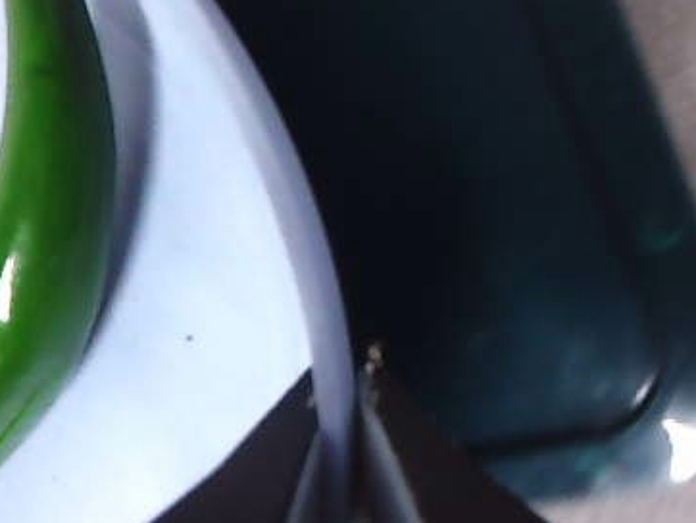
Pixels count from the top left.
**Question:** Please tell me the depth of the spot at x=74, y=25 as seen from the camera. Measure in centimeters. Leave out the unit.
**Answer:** 14.0

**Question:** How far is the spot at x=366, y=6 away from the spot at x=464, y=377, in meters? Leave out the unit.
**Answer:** 0.072

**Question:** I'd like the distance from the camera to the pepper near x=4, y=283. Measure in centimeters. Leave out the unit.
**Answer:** 14.9

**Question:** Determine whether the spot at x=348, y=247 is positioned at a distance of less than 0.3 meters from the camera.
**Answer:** yes

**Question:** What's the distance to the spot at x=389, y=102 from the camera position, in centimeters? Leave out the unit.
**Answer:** 16.1

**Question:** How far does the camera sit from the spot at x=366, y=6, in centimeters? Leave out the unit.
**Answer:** 16.0

